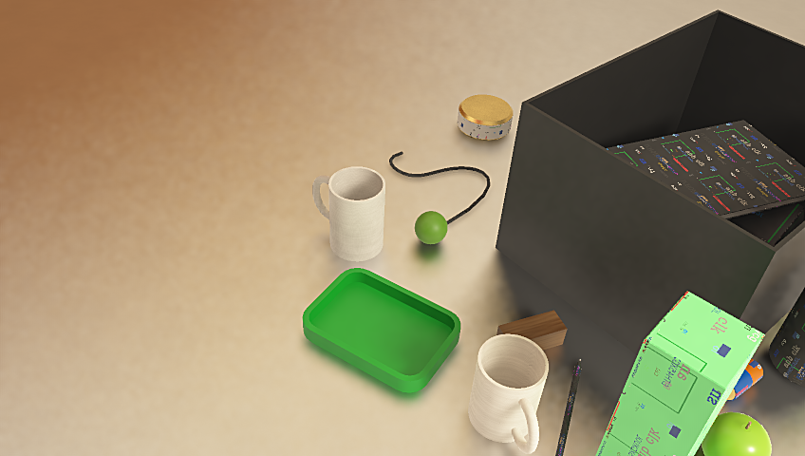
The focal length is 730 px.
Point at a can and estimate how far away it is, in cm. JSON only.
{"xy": [485, 117], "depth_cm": 111.1}
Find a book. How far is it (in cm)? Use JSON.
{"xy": [721, 168], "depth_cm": 87.8}
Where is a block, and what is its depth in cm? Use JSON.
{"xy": [537, 329], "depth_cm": 81.0}
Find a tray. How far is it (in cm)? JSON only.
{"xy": [383, 329], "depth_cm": 83.0}
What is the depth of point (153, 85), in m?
1.196
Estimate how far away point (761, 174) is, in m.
0.868
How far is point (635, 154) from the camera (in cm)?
90.5
